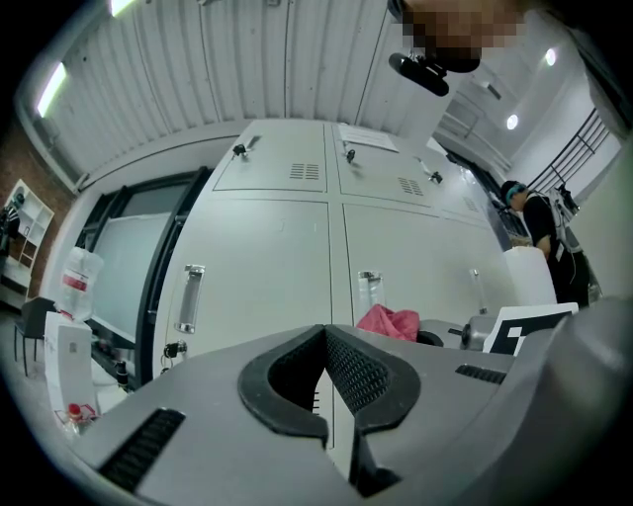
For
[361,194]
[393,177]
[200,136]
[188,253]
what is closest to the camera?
[188,253]

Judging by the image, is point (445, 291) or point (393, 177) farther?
point (393, 177)

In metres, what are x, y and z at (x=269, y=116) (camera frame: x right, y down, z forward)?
(-0.527, -1.413, 1.186)

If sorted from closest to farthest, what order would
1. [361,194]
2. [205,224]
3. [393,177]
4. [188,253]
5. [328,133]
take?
[188,253] → [205,224] → [361,194] → [393,177] → [328,133]

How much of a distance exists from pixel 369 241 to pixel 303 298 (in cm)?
15.4

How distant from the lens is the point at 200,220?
0.249m

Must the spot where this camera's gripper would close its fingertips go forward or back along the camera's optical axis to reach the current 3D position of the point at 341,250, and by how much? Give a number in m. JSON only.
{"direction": "forward", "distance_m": 0.142}

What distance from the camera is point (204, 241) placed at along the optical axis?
23.1 centimetres

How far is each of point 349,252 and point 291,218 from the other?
0.122m

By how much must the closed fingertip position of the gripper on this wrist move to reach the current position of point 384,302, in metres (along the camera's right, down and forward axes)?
(0.094, 0.028, 0.110)

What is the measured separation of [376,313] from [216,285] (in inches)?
9.12

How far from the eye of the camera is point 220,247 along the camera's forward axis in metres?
0.230

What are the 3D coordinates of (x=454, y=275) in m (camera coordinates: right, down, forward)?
(0.289, 0.051, 0.256)

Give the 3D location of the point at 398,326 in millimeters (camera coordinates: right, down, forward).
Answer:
(81, 78, 135)

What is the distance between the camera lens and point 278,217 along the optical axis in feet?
0.876

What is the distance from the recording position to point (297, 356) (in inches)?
2.89

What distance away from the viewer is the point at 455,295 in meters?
0.237

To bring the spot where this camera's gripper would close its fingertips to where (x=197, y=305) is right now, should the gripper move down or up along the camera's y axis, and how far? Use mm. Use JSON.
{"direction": "down", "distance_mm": 30}

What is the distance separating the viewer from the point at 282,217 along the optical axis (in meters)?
0.268

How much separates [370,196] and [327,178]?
4.21 inches

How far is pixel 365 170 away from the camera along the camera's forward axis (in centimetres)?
36.1

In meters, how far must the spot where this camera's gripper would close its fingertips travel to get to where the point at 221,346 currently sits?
0.178

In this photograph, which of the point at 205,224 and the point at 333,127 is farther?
the point at 333,127

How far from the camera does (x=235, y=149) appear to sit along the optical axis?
30.2 cm

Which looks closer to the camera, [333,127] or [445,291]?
[445,291]

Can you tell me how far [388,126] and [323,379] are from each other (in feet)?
6.438

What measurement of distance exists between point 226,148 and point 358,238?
193.5cm
